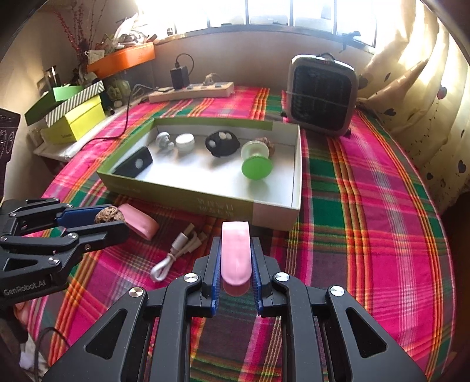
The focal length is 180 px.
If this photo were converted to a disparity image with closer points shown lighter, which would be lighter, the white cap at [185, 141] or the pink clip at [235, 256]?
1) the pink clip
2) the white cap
1
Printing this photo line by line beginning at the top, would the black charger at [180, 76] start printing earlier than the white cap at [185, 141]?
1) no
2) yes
2
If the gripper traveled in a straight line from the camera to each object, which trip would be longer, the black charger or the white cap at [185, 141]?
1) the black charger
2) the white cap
1
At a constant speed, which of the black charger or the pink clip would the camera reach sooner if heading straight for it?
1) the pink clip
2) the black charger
1
